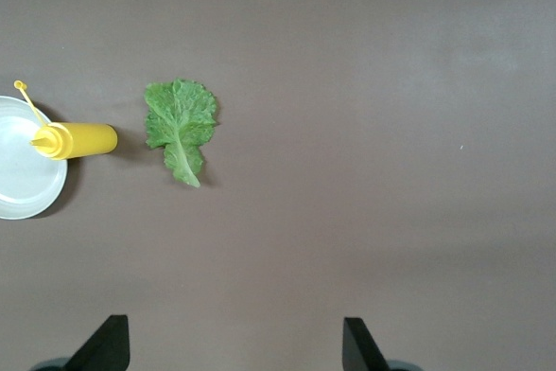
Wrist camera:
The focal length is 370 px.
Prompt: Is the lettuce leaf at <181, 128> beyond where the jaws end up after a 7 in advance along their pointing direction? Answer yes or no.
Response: yes

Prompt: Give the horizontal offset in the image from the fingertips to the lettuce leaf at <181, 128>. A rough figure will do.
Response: 11 cm to the left or so.

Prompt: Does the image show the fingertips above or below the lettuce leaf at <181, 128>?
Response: The fingertips appear below the lettuce leaf at <181, 128> in the image.

